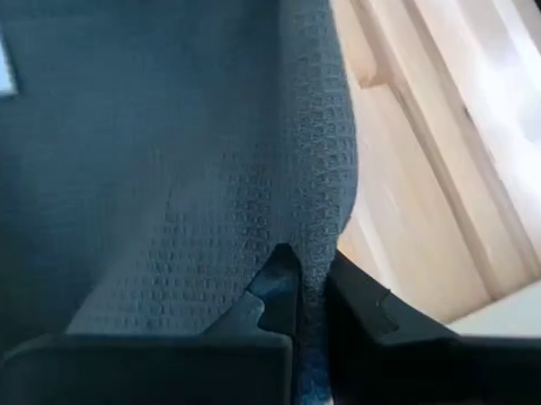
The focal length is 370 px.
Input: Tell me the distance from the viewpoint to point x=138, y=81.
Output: Its depth is about 231 millimetres.
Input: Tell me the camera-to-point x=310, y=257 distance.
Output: Around 90 millimetres.
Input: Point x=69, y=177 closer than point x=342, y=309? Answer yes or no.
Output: No
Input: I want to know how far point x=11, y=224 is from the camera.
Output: The depth is 201 millimetres.
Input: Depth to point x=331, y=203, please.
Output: 96 millimetres or so.
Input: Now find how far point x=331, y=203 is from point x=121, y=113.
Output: Best guess: 178 millimetres.
